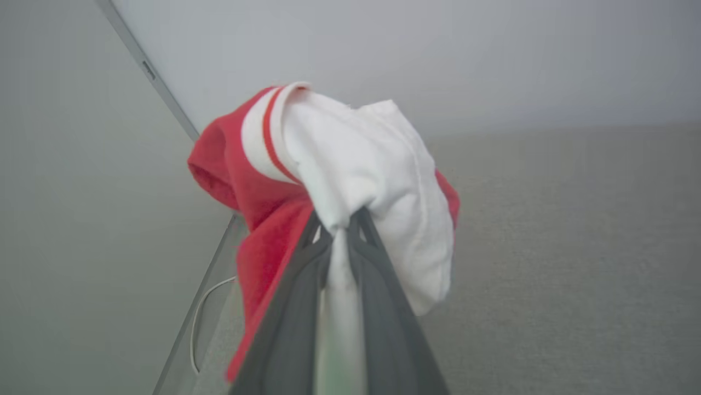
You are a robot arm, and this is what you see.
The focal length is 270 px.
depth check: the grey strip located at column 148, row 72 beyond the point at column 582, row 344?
yes
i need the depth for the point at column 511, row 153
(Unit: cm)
about 35.4 cm
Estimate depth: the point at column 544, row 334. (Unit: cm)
about 20.5 cm
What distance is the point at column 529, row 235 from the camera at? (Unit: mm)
about 263 mm
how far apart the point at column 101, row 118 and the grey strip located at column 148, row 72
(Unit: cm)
about 14.4 cm
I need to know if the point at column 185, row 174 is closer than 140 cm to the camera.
yes
